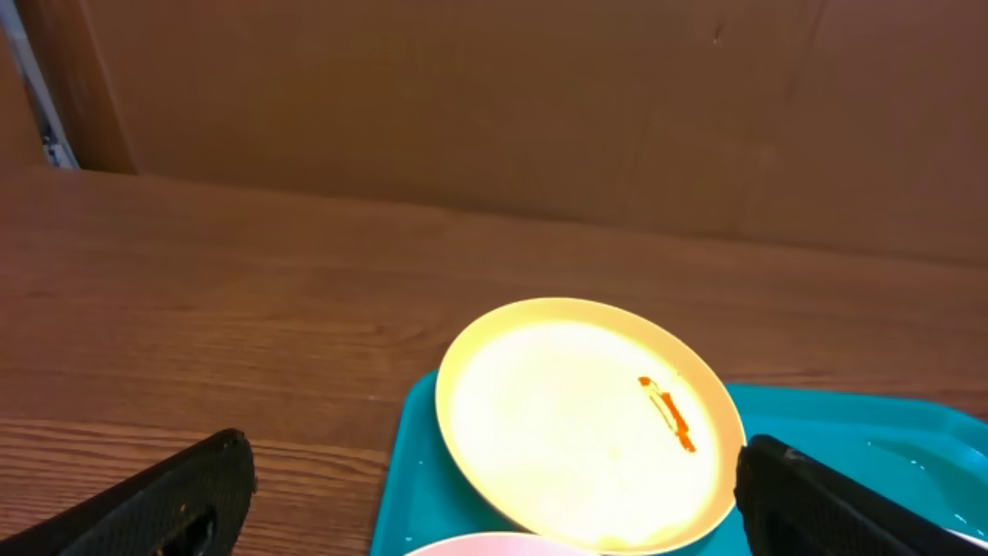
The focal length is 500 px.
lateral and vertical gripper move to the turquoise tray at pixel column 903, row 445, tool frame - 27.9 centimetres to the right / 17.9 centimetres down
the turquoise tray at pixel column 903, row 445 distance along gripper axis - 18.5 centimetres
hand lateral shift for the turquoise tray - 27.9 centimetres to the right
